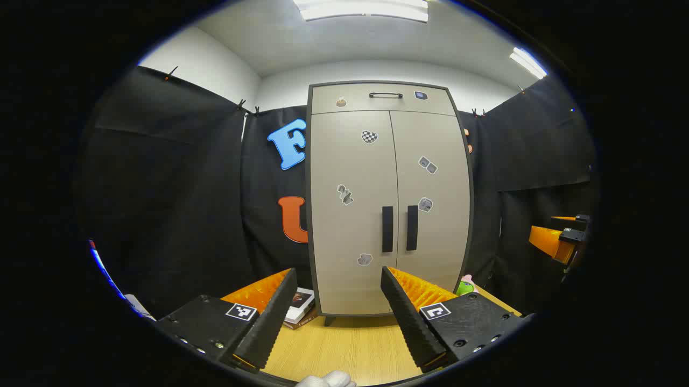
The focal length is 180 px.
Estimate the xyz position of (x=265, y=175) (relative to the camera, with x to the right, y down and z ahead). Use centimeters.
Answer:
(-51.0, -16.0, 104.5)

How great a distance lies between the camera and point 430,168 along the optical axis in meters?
0.486

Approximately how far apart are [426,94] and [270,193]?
3.439 feet

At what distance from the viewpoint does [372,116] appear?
48.1 cm

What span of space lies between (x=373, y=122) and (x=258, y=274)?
4.208 feet

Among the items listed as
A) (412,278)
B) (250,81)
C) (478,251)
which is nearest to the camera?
(412,278)

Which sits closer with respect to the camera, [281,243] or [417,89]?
[417,89]

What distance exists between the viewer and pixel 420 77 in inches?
47.07

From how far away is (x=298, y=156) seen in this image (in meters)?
1.047

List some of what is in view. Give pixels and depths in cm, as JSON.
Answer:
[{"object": "book", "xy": [300, 306], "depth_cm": 61.9}, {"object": "beige double-door shoe cabinet", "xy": [387, 205], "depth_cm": 47.4}, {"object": "dark vertical handle", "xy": [387, 229], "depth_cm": 45.8}]

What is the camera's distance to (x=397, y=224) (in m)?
0.473

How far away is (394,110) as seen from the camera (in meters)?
0.480

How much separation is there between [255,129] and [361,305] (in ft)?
4.357

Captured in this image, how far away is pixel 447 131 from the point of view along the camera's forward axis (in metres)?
0.470

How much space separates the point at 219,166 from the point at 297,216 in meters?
0.605

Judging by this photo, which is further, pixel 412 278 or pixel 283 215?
pixel 283 215

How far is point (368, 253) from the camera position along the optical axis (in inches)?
18.78

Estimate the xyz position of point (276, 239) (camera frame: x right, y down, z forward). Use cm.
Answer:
(-43.9, 32.2, 103.9)
